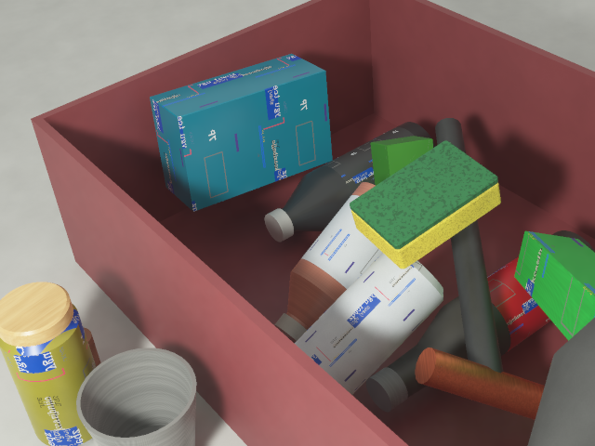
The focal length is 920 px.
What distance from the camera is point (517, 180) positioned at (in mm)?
937

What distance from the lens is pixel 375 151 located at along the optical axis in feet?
2.922

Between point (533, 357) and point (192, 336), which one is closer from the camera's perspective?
point (192, 336)

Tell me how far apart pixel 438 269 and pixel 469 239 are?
0.113m

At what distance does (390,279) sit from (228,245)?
25.9 centimetres

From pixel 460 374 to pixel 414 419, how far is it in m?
0.098

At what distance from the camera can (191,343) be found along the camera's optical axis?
732 millimetres

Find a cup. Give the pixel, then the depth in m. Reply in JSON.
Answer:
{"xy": [139, 400], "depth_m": 0.736}

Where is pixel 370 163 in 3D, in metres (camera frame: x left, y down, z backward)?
(-0.072, -0.059, -0.910)

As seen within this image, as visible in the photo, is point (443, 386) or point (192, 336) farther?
point (192, 336)

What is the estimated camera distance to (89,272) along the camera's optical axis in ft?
2.958

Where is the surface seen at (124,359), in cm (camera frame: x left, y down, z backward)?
(13.5, 10.6, -71.5)

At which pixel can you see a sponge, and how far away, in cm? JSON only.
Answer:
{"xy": [425, 203], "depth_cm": 70.2}

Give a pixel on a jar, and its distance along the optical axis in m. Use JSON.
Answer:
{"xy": [46, 358], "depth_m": 0.676}

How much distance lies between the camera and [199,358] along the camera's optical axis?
73.1cm

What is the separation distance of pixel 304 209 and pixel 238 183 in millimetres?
68

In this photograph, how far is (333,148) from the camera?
1.041 metres

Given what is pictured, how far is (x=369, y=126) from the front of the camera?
3.507 ft

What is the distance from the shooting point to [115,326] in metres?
0.851

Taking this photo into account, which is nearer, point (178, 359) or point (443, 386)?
point (443, 386)

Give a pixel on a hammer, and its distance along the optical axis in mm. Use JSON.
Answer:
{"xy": [477, 327], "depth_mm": 699}
